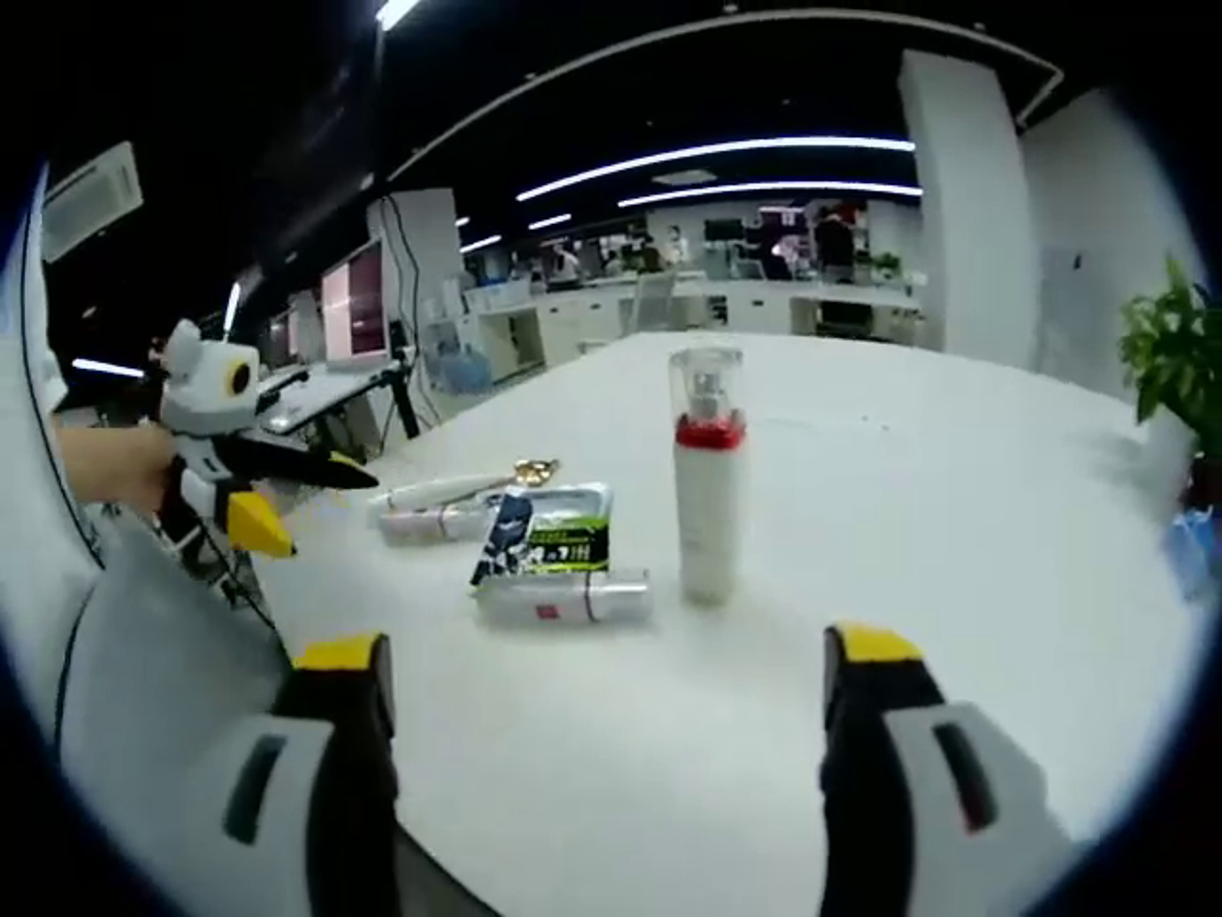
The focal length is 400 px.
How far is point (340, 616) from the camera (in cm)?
28.0
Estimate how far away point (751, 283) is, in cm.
266.7
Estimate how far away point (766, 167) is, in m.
4.259
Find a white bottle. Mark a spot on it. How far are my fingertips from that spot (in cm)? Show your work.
Where the fingertips would meet: at (640, 619), depth ≈ 12.8 cm
White bottle: at (711, 421), depth ≈ 21.1 cm
Ahead = object depth - fingertip depth = 21.1 - 12.8 = 8.3 cm
Right of the fingertips ≈ 4.5 cm
Down from the fingertips ≈ -7.4 cm
Distance = √(ahead² + right² + down²) = √(8.3² + 4.5² + (-7.4)²) = 12.0 cm
